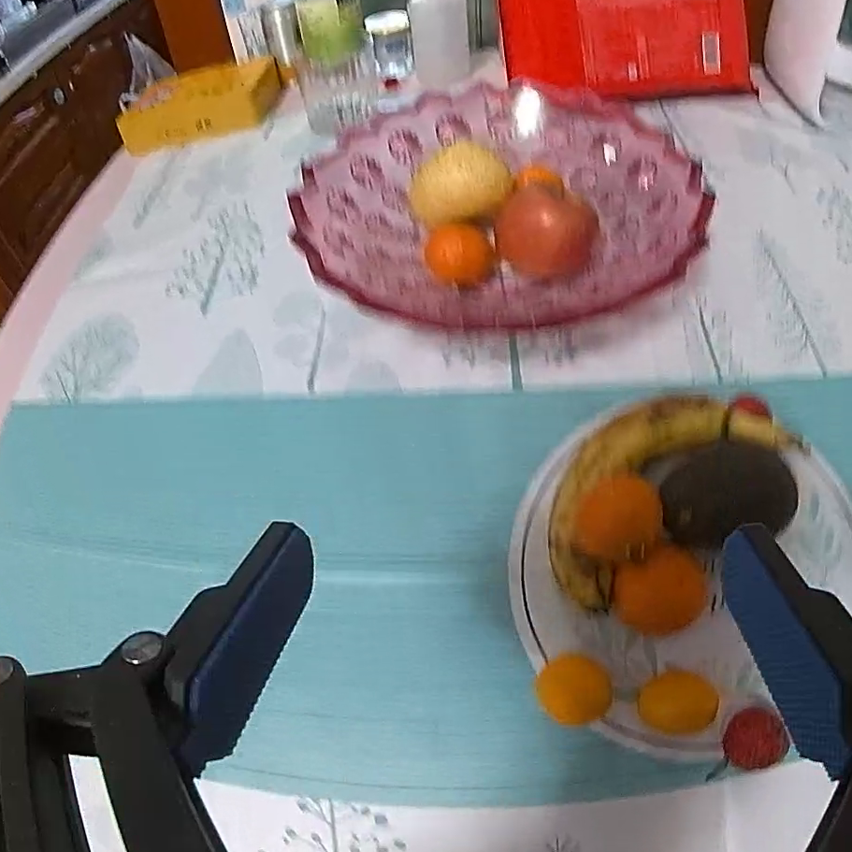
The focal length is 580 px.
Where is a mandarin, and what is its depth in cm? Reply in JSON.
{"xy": [457, 253], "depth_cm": 35.7}
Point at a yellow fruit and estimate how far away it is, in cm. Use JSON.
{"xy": [462, 190], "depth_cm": 36.6}
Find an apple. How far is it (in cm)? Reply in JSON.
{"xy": [546, 230], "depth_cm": 35.0}
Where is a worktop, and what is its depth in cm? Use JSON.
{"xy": [158, 492], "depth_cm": 29.7}
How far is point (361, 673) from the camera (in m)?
0.245
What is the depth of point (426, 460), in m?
0.314
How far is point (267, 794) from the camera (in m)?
0.204
